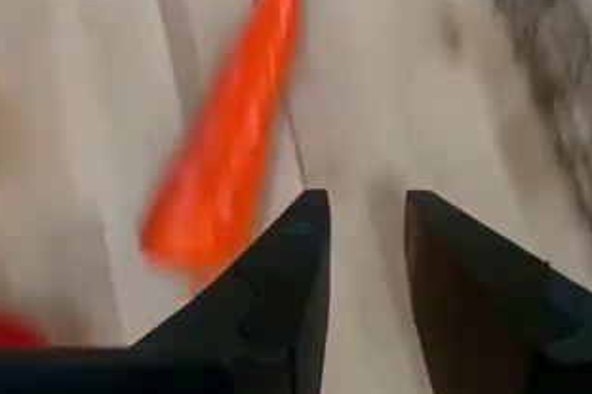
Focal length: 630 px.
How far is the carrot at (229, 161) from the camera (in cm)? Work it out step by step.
Actual size ≈ 11.7 cm
Opposite edges: (173, 273), (300, 20)
Size in pixels = sqrt((300 - 173)^2 + (273 - 20)^2) = 283 px
Distance from the camera = focal length * actual size / size in pixels = 630 * 11.7 / 283 = 26.0 cm
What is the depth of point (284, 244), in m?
0.083
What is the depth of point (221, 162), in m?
0.237
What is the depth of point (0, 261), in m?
0.257
